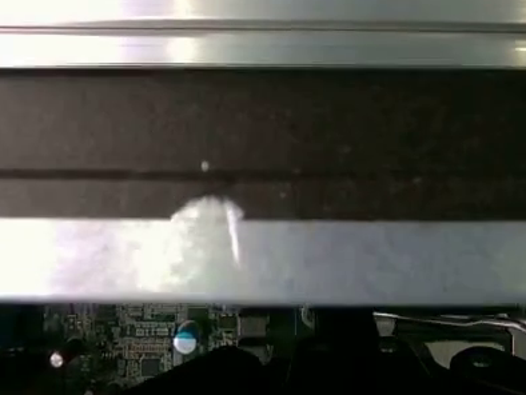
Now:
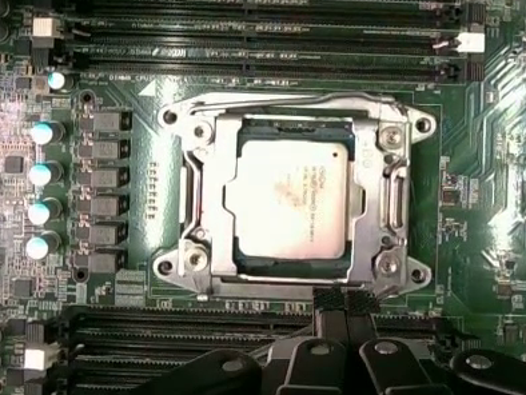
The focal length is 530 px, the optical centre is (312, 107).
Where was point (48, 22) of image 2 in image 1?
hidden
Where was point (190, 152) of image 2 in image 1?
hidden
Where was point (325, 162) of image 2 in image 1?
hidden
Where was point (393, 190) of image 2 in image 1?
out of view
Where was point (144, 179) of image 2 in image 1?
hidden
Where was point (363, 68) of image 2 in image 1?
hidden
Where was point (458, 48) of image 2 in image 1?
out of view
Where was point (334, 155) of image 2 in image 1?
hidden
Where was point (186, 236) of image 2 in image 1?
out of view
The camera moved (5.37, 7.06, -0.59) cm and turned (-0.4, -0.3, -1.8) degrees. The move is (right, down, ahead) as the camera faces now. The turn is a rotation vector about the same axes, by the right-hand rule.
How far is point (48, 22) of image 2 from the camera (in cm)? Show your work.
Same point in image 1: hidden, so can't triangulate
Depth by eye ≈ 17.9 cm
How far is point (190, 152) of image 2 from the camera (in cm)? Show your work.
Same point in image 1: hidden, so can't triangulate
Depth by eye ≈ 19.4 cm
